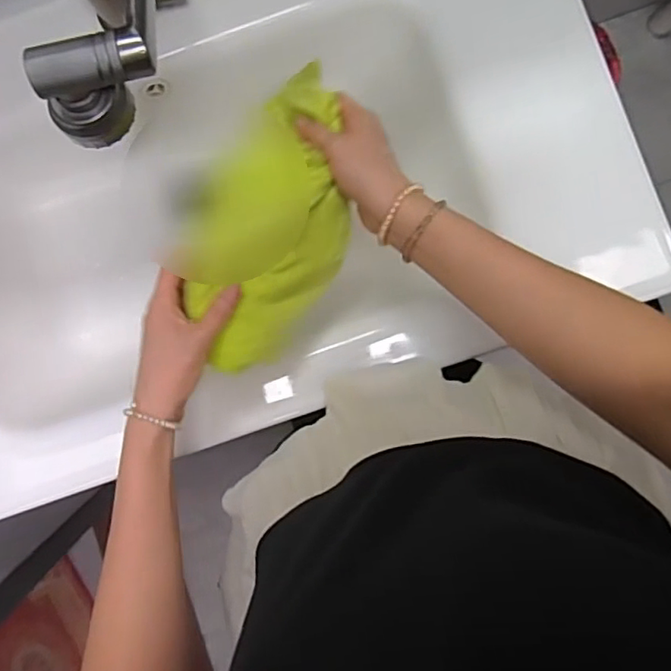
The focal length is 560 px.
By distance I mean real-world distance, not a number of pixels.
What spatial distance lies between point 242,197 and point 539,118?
1.042 feet

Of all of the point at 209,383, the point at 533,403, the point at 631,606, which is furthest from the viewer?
the point at 209,383

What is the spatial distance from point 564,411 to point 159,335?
304 millimetres

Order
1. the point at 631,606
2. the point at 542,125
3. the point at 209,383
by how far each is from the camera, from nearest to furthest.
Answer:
the point at 631,606
the point at 209,383
the point at 542,125

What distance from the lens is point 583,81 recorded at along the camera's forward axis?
53.1 centimetres

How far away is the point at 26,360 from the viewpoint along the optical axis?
55.6 centimetres

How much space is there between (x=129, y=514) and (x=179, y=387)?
3.44 inches

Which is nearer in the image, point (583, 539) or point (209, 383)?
point (583, 539)

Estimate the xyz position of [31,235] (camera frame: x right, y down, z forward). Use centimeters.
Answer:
(-33.0, -10.8, 56.5)

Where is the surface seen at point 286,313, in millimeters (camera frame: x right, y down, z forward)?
(-41, -19, 448)

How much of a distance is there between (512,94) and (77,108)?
1.452 feet

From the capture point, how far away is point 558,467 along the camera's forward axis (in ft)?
1.29

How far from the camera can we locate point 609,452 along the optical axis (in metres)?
0.42

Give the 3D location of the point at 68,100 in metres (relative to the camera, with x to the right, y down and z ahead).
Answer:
(-0.152, -0.134, 0.292)

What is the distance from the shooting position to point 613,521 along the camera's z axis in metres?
0.36

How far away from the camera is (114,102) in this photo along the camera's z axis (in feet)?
1.00

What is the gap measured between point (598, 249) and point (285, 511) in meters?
0.39

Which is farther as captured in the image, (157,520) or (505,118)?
(505,118)

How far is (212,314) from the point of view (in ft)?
1.33

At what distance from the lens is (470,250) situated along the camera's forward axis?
0.37m

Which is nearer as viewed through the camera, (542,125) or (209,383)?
(209,383)

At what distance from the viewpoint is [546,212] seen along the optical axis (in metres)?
0.60

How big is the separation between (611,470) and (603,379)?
0.08m
